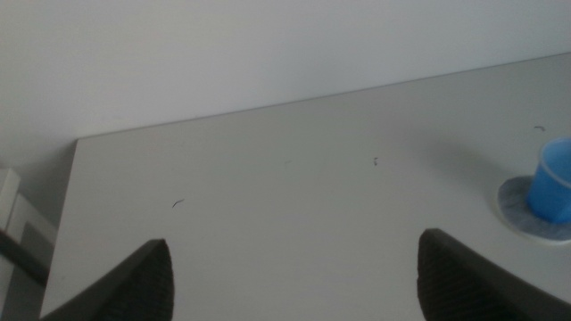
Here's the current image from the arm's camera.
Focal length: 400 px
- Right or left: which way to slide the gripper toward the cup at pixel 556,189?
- Right for the cup at pixel 556,189.
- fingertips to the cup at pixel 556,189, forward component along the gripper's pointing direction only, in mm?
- 268 millimetres in the pointing direction.
